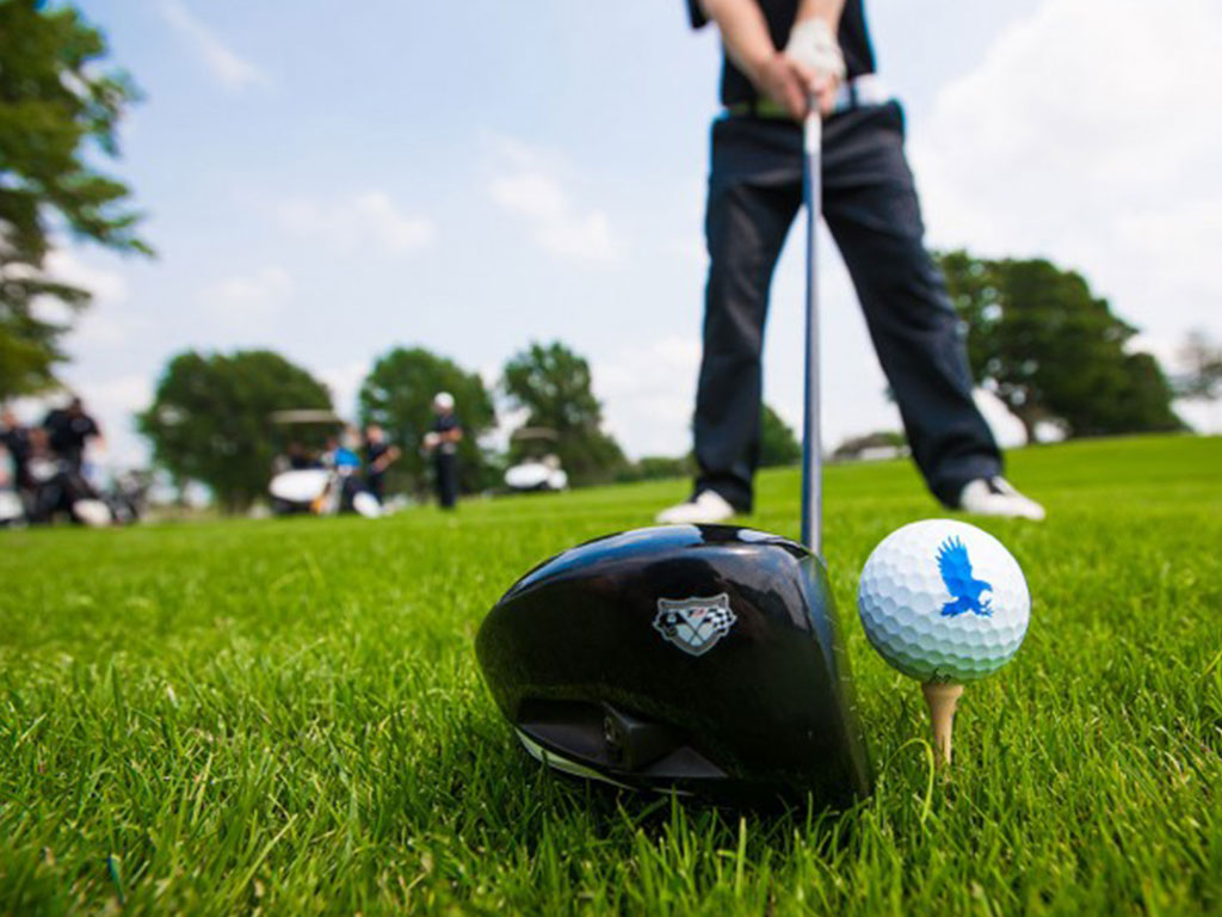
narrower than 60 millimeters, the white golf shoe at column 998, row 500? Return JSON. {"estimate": false}
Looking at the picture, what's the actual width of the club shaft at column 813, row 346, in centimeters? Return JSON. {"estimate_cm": 1.1}
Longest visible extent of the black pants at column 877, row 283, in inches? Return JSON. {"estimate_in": 41.6}
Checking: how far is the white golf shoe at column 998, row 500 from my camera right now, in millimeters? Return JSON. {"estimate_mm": 2297}
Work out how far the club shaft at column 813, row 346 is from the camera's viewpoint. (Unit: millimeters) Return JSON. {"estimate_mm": 1537}
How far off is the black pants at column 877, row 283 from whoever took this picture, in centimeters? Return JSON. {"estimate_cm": 237.5}
